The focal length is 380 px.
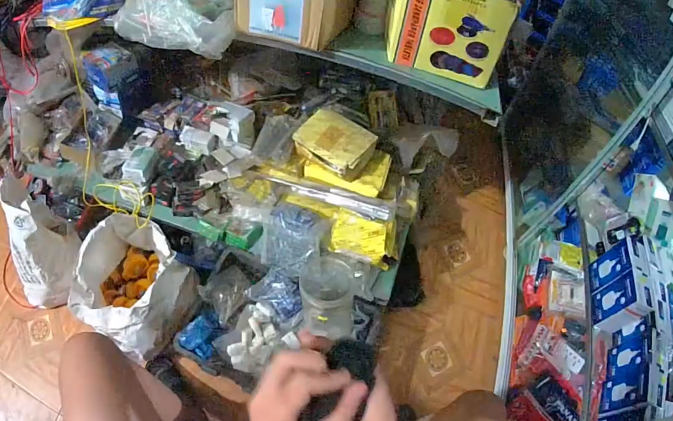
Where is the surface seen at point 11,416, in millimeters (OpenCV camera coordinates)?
(-931, 579, 677)

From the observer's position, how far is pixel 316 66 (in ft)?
3.859

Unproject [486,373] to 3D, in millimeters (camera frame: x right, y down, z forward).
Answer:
(513, 501, 1098)

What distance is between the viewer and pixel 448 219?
54.38 inches

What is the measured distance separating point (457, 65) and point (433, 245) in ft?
2.627

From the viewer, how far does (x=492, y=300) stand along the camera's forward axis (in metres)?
1.214

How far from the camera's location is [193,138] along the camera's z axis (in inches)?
42.01

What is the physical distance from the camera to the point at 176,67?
3.621 feet

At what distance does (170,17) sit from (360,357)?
578 millimetres

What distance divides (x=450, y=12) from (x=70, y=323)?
122.0cm

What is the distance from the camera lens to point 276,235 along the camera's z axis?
0.911m

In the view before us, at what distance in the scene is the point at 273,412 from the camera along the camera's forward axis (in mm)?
270

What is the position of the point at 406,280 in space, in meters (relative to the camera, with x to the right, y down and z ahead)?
(0.227, 0.215, 1.185)

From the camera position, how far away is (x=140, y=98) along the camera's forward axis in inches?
42.22

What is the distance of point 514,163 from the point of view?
4.798 ft
